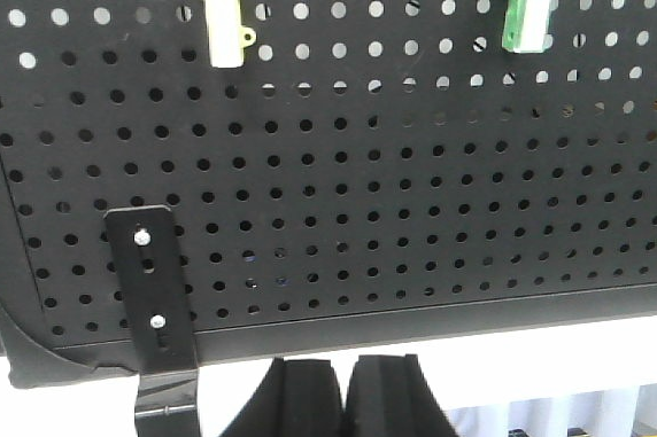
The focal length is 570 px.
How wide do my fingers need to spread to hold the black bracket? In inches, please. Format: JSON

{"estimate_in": 1.2}

